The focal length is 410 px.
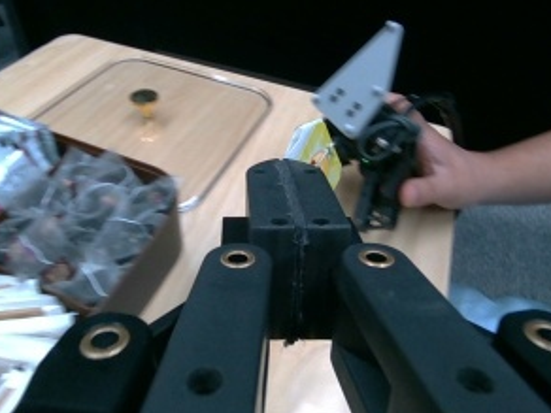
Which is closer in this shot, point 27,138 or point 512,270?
point 27,138

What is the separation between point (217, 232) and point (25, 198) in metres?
0.161

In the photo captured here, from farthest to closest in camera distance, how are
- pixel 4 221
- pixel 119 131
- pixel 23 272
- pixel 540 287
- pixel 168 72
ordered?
pixel 540 287
pixel 168 72
pixel 119 131
pixel 4 221
pixel 23 272

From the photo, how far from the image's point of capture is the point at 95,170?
325 mm

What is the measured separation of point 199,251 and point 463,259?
0.996 m

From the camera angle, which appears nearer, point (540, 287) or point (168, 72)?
point (168, 72)

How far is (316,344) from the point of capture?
0.314 m

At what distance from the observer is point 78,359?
0.056 metres

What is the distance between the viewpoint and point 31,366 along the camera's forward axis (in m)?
0.229

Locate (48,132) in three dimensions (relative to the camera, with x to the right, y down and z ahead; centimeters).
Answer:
(-19.6, -6.3, 34.0)

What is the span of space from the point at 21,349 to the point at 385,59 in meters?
0.303

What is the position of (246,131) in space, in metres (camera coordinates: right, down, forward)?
(-0.035, -0.090, 0.486)

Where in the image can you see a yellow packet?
[316, 149]

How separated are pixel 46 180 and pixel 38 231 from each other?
66 millimetres

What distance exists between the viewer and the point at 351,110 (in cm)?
31.1

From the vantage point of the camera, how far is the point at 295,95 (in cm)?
54.9

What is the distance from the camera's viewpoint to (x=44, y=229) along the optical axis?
27.7cm

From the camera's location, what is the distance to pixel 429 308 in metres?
0.066
